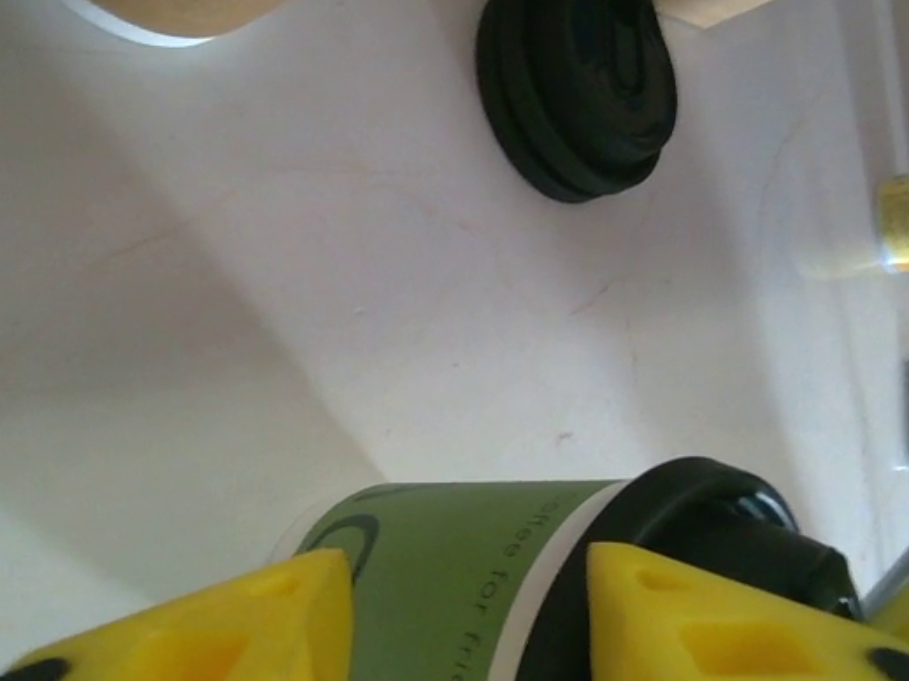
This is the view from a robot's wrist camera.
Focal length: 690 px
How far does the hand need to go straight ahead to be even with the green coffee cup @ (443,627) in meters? 0.017 m
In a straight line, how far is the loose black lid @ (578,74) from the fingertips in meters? 0.187 m
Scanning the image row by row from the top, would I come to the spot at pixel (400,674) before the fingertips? No
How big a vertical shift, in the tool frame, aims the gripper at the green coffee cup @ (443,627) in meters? Down: 0.028 m
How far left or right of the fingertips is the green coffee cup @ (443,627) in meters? Left: 0.003 m
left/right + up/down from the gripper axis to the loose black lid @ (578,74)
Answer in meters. Right: 0.040 m / up: 0.048 m
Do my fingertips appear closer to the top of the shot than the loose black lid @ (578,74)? No
